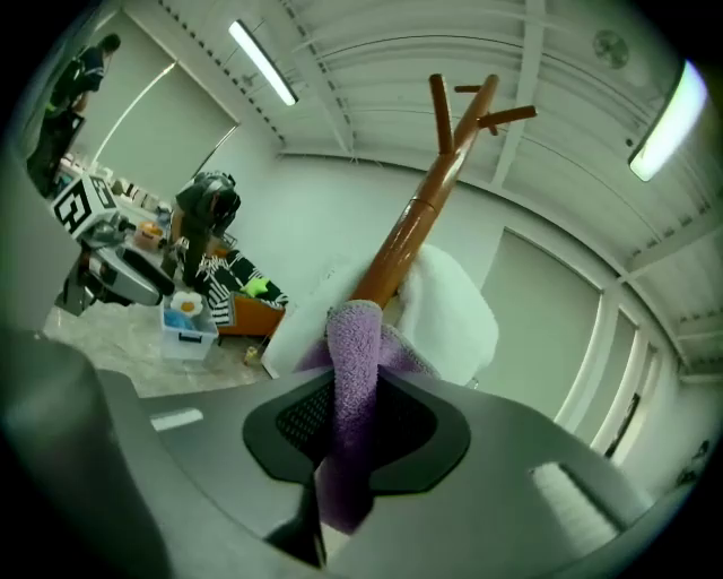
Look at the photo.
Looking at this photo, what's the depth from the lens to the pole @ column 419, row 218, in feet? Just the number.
0.5

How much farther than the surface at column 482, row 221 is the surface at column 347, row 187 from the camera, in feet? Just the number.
2.0

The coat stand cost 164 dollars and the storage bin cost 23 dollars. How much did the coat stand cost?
The coat stand cost 164 dollars.

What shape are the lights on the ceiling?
They are long, narrow strips.

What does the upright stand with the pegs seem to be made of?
It looks like it's made of brown, glossy wood.

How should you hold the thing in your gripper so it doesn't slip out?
Keep a firm, steady pinch on the fabric and move it slowly so it doesn't snag on the pegs.

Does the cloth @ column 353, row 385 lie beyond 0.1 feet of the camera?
yes

